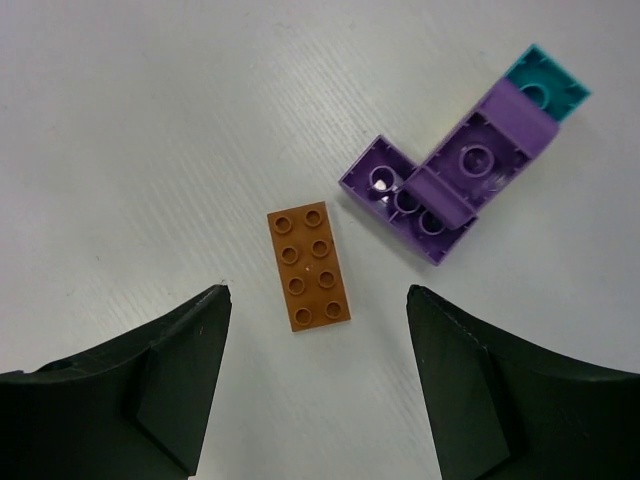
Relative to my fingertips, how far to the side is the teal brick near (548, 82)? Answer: right by 3.8 inches
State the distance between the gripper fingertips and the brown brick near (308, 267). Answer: 2.2 inches
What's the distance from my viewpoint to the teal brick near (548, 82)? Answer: 6.3 inches
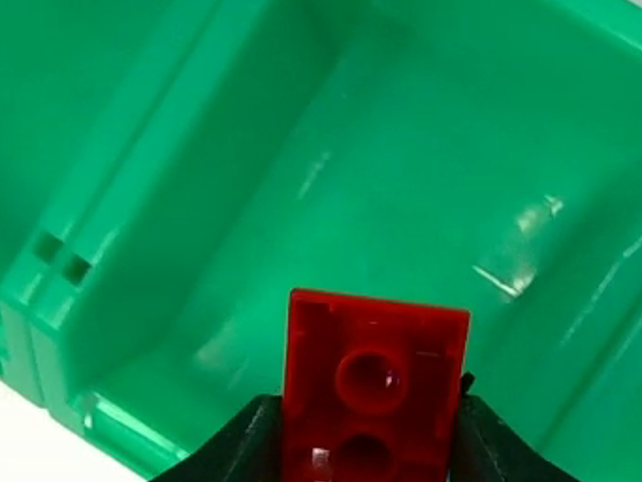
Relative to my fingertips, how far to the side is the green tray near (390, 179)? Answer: right by 0.3 inches
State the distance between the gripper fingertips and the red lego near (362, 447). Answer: 0.5 inches
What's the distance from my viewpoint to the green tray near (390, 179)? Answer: 9.7 inches
